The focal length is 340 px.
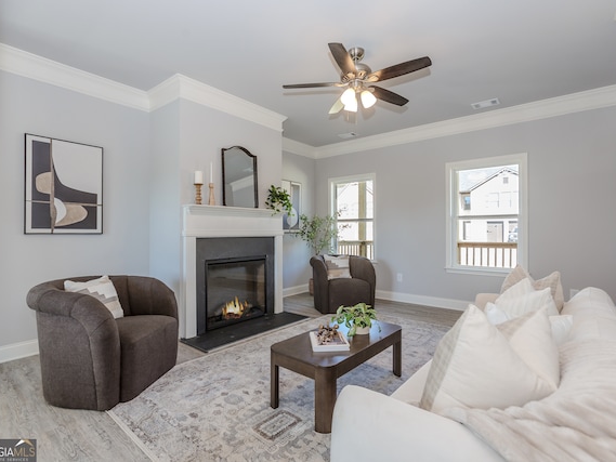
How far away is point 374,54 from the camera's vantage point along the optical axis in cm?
304

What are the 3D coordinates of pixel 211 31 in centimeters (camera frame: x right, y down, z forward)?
(-76, -158, 272)

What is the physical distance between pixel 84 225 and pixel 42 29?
1713mm

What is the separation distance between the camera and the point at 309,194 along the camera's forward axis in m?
6.25

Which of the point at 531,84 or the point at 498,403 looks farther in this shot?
the point at 531,84

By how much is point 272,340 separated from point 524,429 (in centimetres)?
295

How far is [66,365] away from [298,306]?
3.15m

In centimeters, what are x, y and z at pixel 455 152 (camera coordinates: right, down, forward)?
(210, -112, 481)

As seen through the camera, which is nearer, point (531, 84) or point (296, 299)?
point (531, 84)

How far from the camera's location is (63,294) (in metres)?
2.20

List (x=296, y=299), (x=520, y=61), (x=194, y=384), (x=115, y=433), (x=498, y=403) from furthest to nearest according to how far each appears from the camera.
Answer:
(x=296, y=299)
(x=520, y=61)
(x=194, y=384)
(x=115, y=433)
(x=498, y=403)

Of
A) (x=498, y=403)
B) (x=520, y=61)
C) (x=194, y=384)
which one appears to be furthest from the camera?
(x=520, y=61)

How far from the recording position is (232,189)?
4.05 meters

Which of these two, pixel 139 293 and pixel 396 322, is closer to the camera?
pixel 139 293

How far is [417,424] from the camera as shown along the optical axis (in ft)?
2.95

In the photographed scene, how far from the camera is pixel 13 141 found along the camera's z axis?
3062 mm

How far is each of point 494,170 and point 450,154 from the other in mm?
616

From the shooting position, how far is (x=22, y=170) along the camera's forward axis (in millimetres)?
3110

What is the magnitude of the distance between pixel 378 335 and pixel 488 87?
304 centimetres

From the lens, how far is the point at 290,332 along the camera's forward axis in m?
3.78

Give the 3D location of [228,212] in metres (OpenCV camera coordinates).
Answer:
(-0.91, -0.21, 3.94)

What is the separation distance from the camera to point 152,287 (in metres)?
2.96

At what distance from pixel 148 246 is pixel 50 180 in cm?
114
